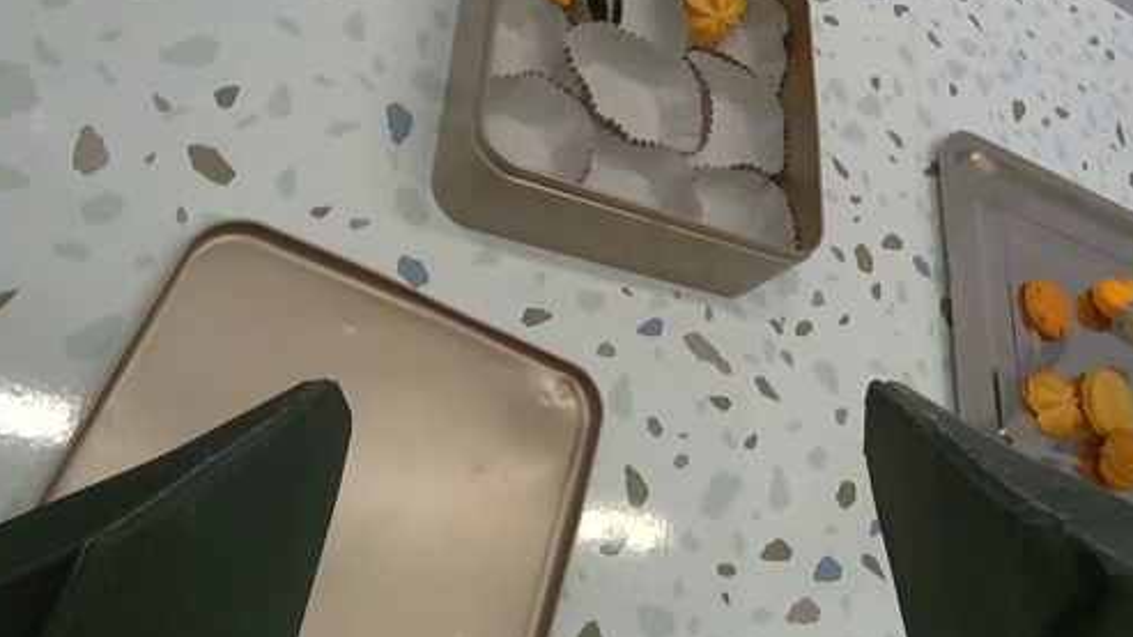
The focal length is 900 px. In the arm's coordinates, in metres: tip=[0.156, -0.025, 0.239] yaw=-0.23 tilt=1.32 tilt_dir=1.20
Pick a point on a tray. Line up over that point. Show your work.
Tray: pixel (430, 612)
Spot straight below the gripper: (321, 549)
Error right in the image ≈ 0.044 m
Error up in the image ≈ -0.020 m
Image right, in the arm's axes = (cos(yaw), sin(yaw)) = (cos(-0.23), sin(-0.23)) = (0.974, -0.228)
Image up, in the arm's axes = (-sin(yaw), cos(yaw)) = (0.228, 0.974)
Move = error right * image right + error up * image up = 0.044 * (0.974, -0.228) + (-0.020) * (0.228, 0.974) = (0.038, -0.030) m
Target = tip + move = (0.156, -0.025) + (0.038, -0.030) = (0.194, -0.055) m
Length of the move = sqrt(0.038^2 + (-0.030)^2) = 0.048 m
Lined up before moving (within 0.02 m)? 0.048 >= 0.02, so no
